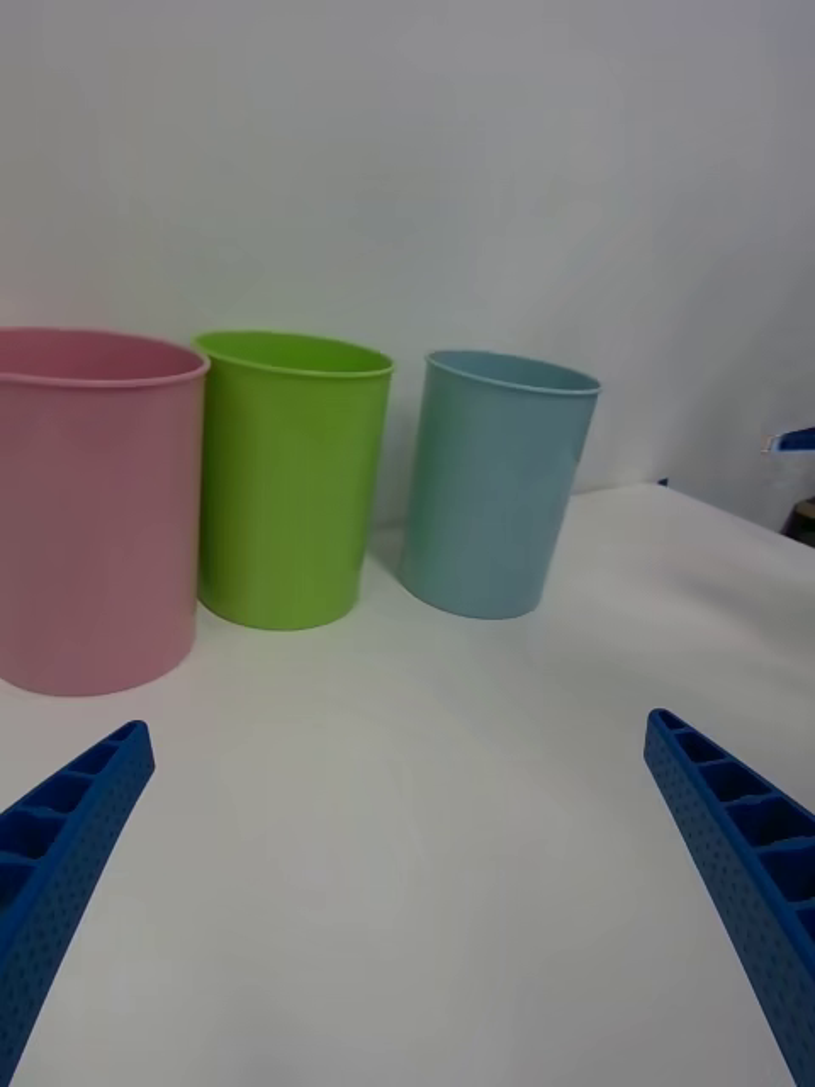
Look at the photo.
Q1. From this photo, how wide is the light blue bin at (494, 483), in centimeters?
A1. The light blue bin at (494, 483): about 13.9 centimeters.

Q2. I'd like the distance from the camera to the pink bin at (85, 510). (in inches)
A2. 14.9 inches from the camera.

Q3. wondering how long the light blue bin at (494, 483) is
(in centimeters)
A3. Looks like 25.4 centimeters.

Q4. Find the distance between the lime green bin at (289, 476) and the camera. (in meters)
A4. It's 0.474 meters away.

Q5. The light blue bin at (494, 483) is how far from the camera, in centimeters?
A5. Its depth is about 54.5 centimeters.

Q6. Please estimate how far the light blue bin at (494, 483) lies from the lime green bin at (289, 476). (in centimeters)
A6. Around 17.1 centimeters, point to point.

